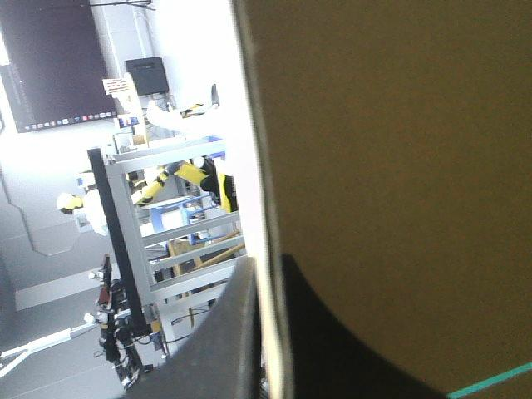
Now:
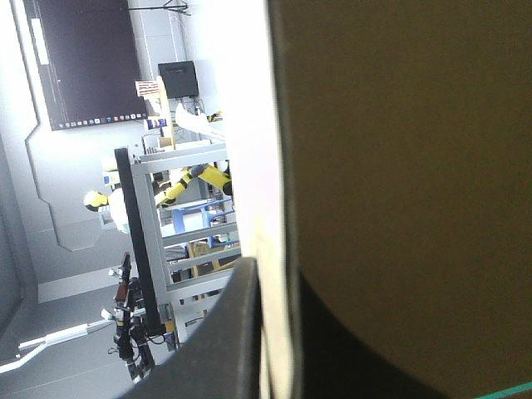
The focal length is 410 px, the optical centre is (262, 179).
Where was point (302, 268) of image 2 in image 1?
moved
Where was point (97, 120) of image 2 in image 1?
[65, 121]
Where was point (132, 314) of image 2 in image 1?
[116, 316]
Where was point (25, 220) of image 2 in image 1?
out of view
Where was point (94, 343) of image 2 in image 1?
[79, 348]
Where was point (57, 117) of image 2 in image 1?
[23, 119]
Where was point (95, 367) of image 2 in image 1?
[80, 372]
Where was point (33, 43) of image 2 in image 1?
out of view
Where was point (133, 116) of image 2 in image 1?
[102, 115]
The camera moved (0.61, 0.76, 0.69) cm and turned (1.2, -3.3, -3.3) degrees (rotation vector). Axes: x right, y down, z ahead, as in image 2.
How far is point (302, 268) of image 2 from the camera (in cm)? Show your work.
Match in image 1: it moved, so can't triangulate
Estimated depth ~ 9.8 cm
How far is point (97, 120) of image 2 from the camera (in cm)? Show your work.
Match in image 1: (65, 121)
Lens distortion: small
Without the rotation = (65, 121) rotated by (-1.2, 3.3, 3.3) degrees = (97, 121)
Parallax in y = 121 - 120 = 1 px, too small to triangulate
Estimated depth ~ 411.9 cm
